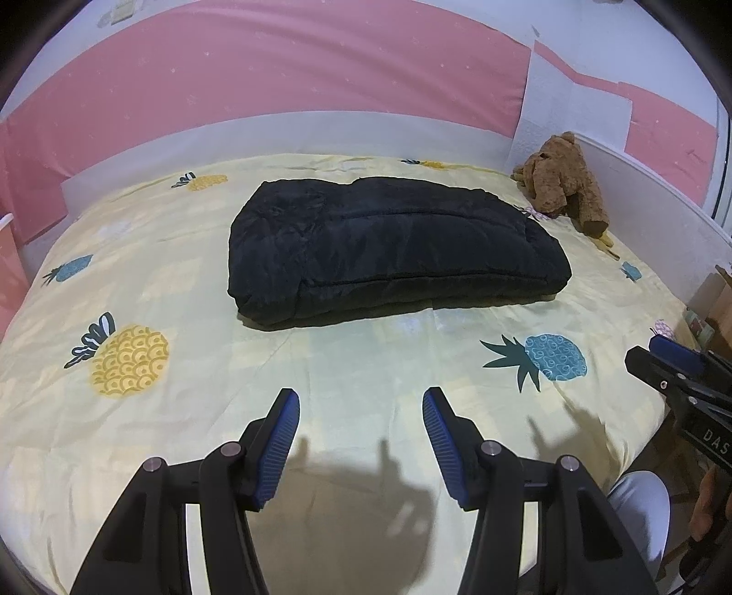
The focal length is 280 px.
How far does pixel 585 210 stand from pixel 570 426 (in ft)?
2.734

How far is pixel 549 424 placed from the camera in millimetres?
230

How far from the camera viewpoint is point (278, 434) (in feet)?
0.284

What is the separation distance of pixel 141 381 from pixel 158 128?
2.551 ft

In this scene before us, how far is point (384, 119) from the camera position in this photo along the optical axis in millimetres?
738

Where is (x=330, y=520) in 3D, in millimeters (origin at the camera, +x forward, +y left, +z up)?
(164, 22, -146)

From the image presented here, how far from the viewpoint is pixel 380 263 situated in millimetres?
286

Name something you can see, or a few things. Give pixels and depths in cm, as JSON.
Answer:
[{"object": "bed", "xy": [320, 375], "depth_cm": 26.3}, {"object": "black padded jacket", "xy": [389, 256], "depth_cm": 28.8}]

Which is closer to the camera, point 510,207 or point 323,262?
point 323,262

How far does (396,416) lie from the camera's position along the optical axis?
0.778ft

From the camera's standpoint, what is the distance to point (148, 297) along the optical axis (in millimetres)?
313

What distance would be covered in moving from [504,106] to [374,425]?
3.881 feet

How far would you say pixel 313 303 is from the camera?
28.0 cm

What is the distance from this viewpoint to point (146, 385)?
0.727ft

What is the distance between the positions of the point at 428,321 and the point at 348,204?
174mm

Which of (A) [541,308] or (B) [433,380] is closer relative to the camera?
(B) [433,380]

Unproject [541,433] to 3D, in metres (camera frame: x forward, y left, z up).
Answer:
(0.223, -0.180, -0.117)

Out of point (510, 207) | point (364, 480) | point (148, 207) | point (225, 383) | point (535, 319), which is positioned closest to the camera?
point (364, 480)
